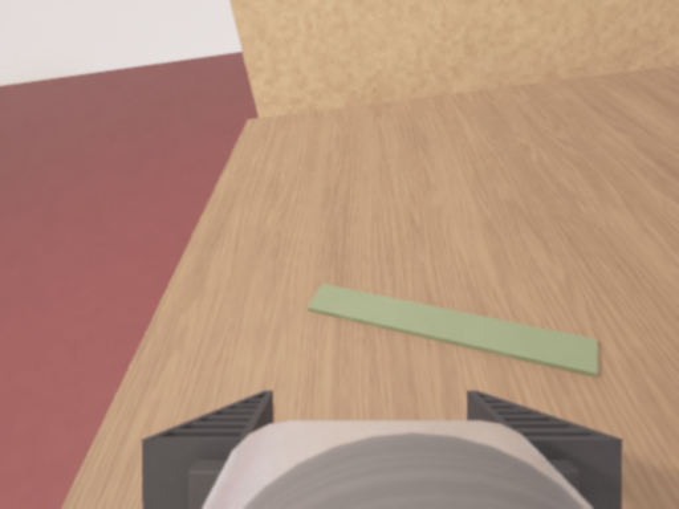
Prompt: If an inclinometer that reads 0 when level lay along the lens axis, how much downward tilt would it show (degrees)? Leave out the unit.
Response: 38

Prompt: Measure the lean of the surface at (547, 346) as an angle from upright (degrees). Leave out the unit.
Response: 90

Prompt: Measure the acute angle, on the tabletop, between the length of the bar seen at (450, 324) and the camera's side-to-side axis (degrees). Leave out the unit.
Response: 24

